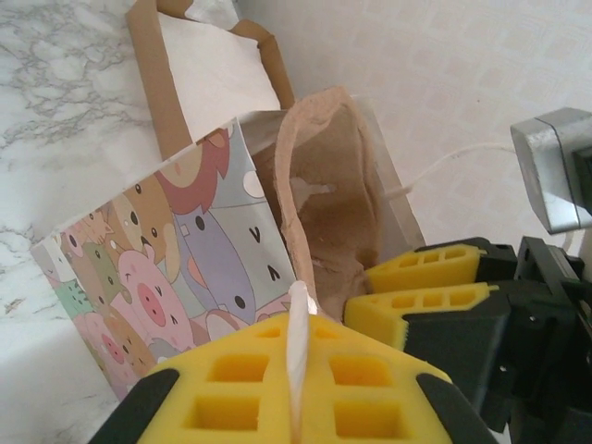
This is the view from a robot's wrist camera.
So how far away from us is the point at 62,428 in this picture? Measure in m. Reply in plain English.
The point at 62,428 sits 0.280 m from the camera.

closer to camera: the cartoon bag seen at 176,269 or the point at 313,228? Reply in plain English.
Of the cartoon bag seen at 176,269 and the point at 313,228, nearest the camera position is the cartoon bag seen at 176,269.

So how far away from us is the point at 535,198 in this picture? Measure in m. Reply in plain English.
The camera is separated from the point at 535,198 by 0.139 m.

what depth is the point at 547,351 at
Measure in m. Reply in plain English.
The estimated depth of the point at 547,351 from the camera is 0.130 m.

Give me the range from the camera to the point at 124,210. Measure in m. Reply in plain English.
The camera sees the point at 124,210 at a depth of 0.183 m.

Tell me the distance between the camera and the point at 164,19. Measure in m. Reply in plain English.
Relative to the camera, the point at 164,19 sits at a depth of 0.420 m.

